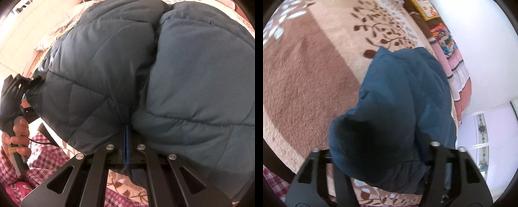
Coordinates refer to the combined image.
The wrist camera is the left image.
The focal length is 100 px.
Looking through the camera, pixel (110, 72) is about 4 in away.
Pixel (132, 187) appears at a camera distance of 4 in.
Looking through the camera, pixel (130, 151) is about 3 in away.
